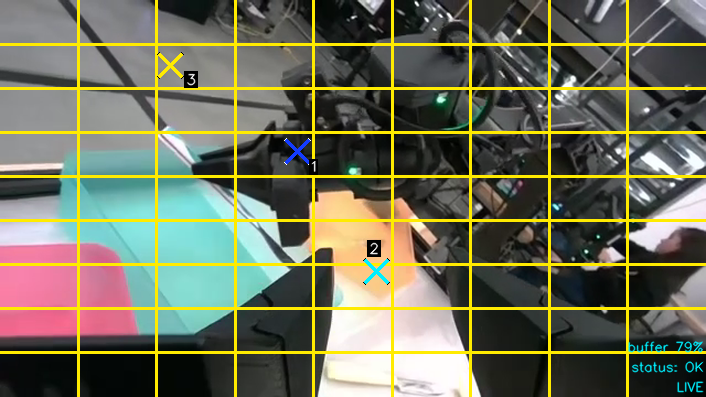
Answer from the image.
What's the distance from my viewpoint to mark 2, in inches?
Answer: 22.2
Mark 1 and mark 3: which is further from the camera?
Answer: mark 3
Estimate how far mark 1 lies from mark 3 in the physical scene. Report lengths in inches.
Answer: 98.0
